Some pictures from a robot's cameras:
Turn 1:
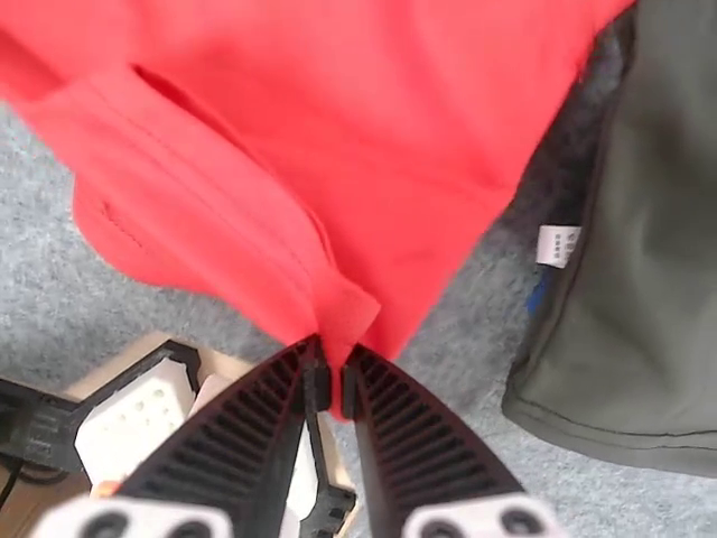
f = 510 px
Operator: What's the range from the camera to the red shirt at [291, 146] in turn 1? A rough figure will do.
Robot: The camera is 166 mm from the red shirt at [291, 146] in turn 1.
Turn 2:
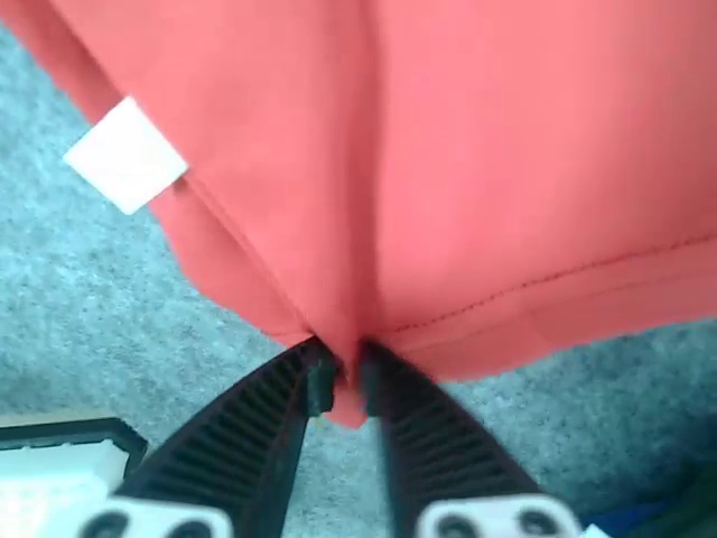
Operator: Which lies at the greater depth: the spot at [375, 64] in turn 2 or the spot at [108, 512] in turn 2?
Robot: My answer is the spot at [375, 64] in turn 2.
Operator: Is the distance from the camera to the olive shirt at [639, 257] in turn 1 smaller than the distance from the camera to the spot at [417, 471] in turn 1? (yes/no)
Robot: No.
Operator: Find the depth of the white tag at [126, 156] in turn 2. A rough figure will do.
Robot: Estimated at 127 mm.
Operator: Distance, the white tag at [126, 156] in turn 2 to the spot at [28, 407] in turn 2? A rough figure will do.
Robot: I'd say 107 mm.
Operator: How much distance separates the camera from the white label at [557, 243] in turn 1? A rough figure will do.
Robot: 168 mm or so.
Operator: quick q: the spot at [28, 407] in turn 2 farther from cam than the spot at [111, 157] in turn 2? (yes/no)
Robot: Yes.
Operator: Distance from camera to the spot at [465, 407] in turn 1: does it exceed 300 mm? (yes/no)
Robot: No.
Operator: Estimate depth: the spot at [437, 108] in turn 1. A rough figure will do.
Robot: Its depth is about 160 mm.
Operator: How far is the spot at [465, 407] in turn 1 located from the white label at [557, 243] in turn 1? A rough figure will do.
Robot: It's about 98 mm.
